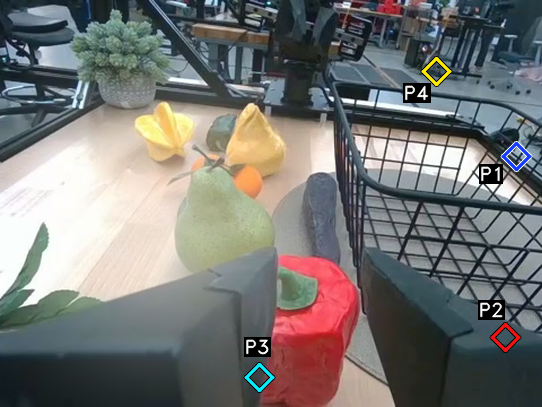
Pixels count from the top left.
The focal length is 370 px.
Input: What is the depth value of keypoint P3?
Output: 0.081 m
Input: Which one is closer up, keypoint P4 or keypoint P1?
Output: Keypoint P1
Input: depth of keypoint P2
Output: 0.055 m
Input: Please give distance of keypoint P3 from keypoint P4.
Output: 5.421 m
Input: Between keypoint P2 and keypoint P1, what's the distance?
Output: 0.672 m
